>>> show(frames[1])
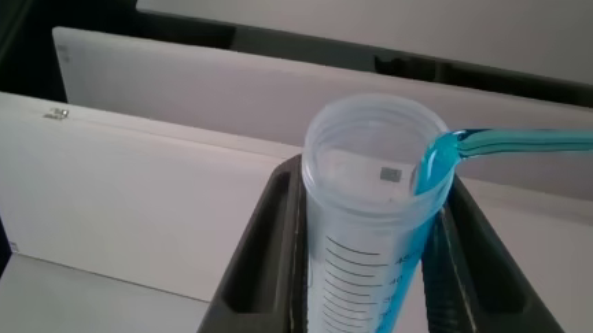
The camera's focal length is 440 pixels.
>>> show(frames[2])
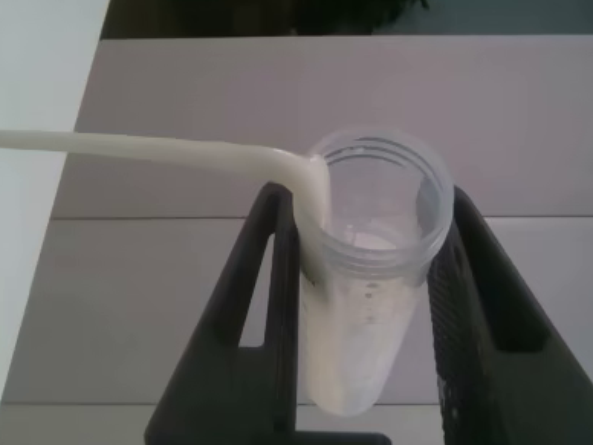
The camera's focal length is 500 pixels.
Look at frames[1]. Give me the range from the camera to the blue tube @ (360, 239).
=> ~0.10 m
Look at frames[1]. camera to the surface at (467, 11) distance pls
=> ~1.38 m
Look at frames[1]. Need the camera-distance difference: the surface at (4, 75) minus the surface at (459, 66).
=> ~1.18 m
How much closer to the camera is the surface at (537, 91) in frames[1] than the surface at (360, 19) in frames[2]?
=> 2.03 m
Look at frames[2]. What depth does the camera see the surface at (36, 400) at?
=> ~0.98 m
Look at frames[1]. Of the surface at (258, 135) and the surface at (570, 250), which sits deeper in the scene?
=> the surface at (258, 135)
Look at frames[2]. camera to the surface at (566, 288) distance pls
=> ~1.05 m
